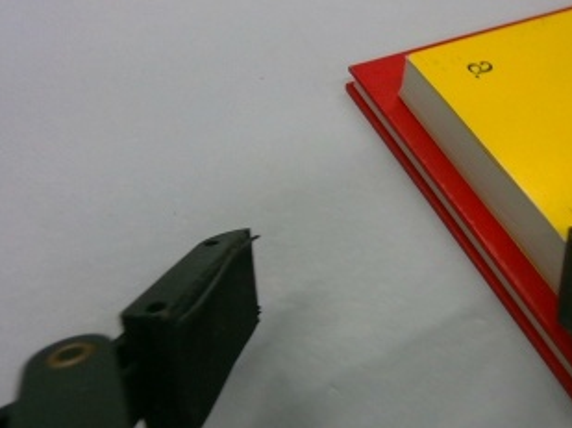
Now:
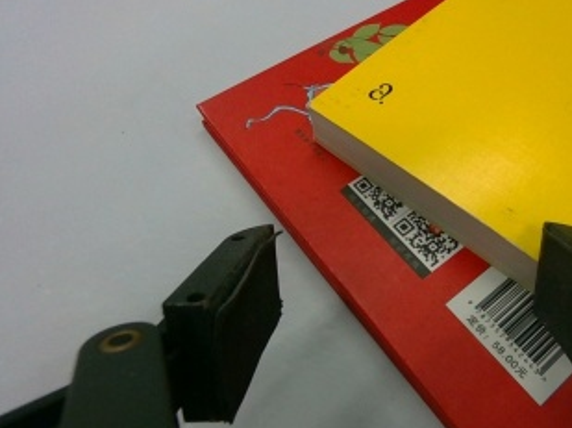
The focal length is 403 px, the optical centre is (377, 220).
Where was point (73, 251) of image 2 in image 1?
[210, 186]
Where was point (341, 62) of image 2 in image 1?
hidden
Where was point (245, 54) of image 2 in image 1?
[386, 28]
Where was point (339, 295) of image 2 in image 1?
[493, 286]
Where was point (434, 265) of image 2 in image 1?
out of view
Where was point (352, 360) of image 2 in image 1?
[505, 356]
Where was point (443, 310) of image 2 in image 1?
out of view
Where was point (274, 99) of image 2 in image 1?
hidden
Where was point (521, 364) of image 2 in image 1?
out of view
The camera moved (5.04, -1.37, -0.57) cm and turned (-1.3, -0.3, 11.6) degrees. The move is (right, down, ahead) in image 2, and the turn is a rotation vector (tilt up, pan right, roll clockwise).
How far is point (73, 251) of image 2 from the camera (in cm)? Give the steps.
Same point in image 1: (210, 186)
Lens distortion: small
Corrected for the turn = (210, 186) rotated by (1.3, 0.3, -11.6) degrees = (208, 211)
Shift in x = 208 - 73 = 135 px
Pixels from centre = 208 - 377 = -169 px
Depth = (focal length * move right - pixels from centre * move ahead) / shift = (403 * 5.04 - (-169) * (-0.57)) / 135 = (2031.12 - 96.33) / 135 = 1934.79 / 135 = 14.3 cm
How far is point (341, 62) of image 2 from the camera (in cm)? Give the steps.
Same point in image 1: hidden, so can't triangulate
Estimated depth ~ 17.0 cm
